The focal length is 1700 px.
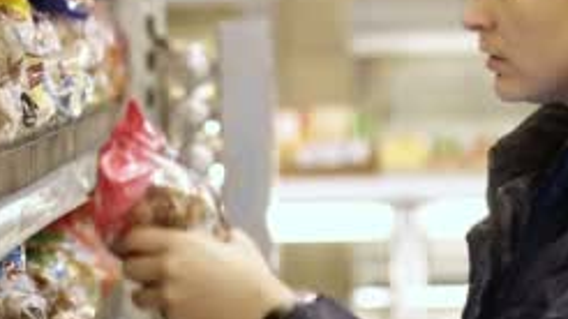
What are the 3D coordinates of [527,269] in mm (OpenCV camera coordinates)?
(232, 104, 1626)

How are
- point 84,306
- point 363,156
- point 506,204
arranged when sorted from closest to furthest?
1. point 506,204
2. point 84,306
3. point 363,156

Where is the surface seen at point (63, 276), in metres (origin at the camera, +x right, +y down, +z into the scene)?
(-0.28, 0.15, 2.13)

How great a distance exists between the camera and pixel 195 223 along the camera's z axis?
148cm

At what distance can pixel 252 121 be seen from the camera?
267 centimetres

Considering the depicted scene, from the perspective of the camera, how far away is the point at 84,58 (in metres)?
2.18

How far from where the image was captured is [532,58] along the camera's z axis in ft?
5.31

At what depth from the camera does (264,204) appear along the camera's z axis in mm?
2650

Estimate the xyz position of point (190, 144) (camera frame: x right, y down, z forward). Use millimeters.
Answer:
(-153, -25, 2787)

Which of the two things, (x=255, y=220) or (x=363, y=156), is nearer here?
(x=255, y=220)

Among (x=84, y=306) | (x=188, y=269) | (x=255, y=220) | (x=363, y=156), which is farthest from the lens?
(x=363, y=156)

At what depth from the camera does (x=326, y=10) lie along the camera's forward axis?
6946mm

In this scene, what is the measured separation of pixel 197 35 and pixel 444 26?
102 cm

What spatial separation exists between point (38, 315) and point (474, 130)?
16.7 ft

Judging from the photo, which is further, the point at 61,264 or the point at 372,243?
the point at 372,243

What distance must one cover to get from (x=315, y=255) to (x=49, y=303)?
4.49m

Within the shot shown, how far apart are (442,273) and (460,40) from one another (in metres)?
2.17

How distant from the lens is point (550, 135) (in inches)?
74.4

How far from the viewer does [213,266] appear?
57.2 inches

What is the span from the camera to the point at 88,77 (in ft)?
7.07

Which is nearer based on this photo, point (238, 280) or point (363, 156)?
point (238, 280)

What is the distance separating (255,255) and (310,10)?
548 centimetres

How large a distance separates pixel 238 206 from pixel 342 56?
4318 millimetres
